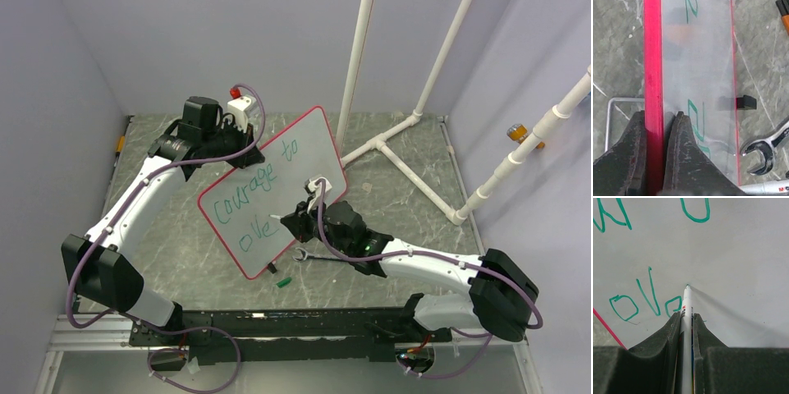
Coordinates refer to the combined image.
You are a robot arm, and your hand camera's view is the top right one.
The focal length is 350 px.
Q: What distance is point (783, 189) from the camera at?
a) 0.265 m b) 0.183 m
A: a) 0.265 m
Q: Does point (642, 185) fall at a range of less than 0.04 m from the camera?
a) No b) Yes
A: a) No
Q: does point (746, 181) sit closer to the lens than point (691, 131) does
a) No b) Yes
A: a) No
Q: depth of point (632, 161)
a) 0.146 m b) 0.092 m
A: b) 0.092 m
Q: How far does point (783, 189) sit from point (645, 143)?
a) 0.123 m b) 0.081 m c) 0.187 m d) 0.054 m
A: c) 0.187 m
